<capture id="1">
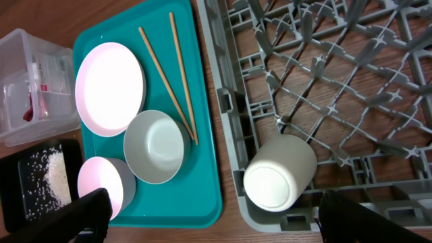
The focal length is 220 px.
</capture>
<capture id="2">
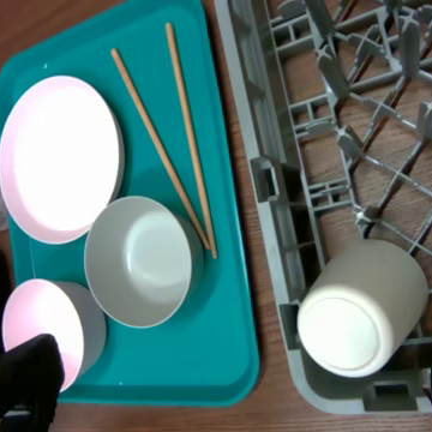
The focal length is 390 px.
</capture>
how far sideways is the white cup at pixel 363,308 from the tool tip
64 millimeters right
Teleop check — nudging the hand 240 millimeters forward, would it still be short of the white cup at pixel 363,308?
No
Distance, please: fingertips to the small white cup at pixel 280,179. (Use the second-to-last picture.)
136 millimeters
